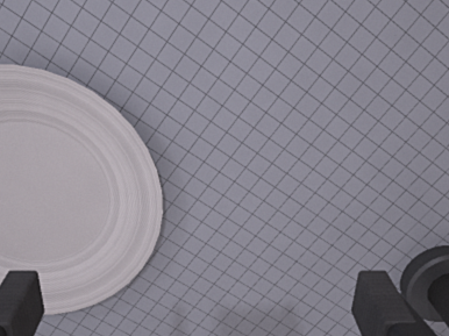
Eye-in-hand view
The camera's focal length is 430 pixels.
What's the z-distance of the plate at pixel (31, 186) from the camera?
I'd say 0.422m.
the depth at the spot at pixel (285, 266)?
Approximately 0.480m.
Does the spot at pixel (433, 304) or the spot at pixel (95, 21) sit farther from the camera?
The spot at pixel (433, 304) lies farther out.
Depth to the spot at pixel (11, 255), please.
That's 0.451m.
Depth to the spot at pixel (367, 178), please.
That's 0.443m.
